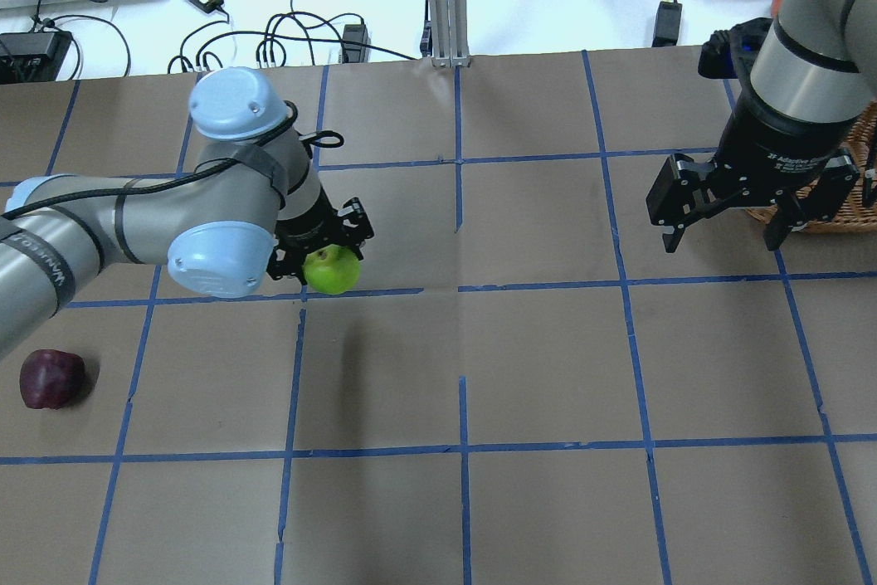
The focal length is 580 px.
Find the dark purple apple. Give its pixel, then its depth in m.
(50, 377), 0.790 m
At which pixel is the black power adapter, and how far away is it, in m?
(667, 26), 1.154 m
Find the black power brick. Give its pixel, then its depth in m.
(352, 53), 1.163 m
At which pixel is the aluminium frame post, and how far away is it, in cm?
(450, 45), 102.6 cm
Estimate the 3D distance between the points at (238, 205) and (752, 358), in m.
0.707
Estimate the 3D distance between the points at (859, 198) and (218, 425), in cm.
101.9
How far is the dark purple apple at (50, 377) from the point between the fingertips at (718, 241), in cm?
84.8
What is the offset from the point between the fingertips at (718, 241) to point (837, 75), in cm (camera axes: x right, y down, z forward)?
-2.3, -7.7, -19.8
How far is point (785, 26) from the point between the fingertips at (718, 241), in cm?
22.4
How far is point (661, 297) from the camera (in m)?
0.862
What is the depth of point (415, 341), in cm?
85.5
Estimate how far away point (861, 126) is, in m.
0.933
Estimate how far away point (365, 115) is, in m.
1.038
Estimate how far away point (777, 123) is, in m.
0.382
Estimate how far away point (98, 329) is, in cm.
89.2
